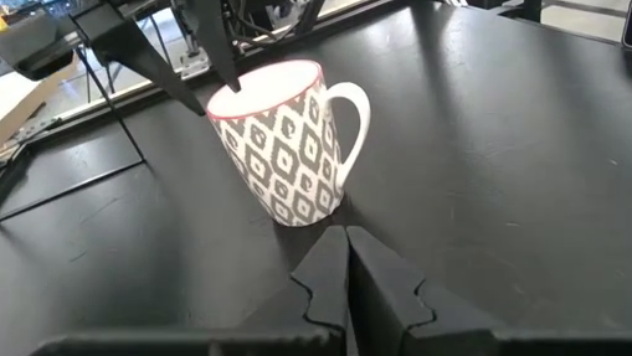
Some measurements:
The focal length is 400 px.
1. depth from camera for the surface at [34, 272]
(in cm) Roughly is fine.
Close to 37 centimetres.
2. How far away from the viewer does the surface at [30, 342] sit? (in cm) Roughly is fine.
It's about 29 centimetres away.
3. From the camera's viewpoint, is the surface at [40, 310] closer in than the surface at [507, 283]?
nope
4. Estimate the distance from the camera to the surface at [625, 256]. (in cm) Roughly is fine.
The camera is 20 centimetres from the surface at [625, 256].
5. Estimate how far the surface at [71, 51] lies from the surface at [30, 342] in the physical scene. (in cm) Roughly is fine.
It's about 21 centimetres.
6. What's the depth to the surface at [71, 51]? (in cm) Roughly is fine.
The camera is 26 centimetres from the surface at [71, 51].
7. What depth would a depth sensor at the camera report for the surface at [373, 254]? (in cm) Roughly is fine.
The camera is 9 centimetres from the surface at [373, 254].
